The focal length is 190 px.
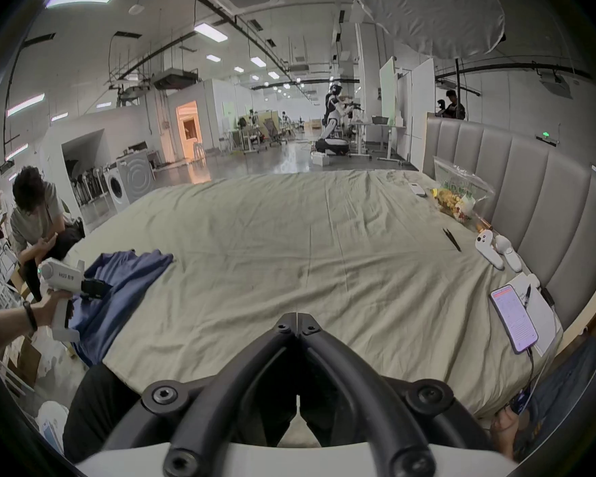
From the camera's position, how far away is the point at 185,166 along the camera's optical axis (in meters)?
4.91

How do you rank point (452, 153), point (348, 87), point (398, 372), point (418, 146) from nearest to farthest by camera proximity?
point (398, 372) → point (452, 153) → point (418, 146) → point (348, 87)

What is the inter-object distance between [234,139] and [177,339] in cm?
699.0

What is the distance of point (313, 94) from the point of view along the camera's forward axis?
18.032ft

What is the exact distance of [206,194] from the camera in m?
0.90

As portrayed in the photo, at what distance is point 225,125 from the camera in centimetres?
583.7

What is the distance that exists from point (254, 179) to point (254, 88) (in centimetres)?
706.0

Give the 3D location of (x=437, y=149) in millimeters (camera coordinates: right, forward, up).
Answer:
(723, 752, 452)

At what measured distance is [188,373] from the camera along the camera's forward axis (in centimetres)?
21.9

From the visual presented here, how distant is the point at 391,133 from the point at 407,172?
324.1 centimetres

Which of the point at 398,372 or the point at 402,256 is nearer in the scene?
the point at 398,372

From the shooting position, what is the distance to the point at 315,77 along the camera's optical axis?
534.2cm

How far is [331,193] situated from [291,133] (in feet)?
20.49

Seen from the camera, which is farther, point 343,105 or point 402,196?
point 343,105

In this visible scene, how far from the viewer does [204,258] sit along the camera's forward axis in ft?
1.52

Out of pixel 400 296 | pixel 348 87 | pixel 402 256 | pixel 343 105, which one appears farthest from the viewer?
pixel 348 87

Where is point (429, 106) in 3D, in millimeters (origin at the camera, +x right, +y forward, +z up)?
(1790, 1791, 1767)

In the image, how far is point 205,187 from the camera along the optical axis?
39.41 inches

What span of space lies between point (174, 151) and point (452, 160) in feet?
27.00

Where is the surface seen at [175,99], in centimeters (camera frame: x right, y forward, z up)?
(-468.9, 504.1, 524.3)

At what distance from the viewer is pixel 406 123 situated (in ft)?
9.16

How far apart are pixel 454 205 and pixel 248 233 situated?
0.68 m

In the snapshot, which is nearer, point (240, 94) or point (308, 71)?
point (308, 71)
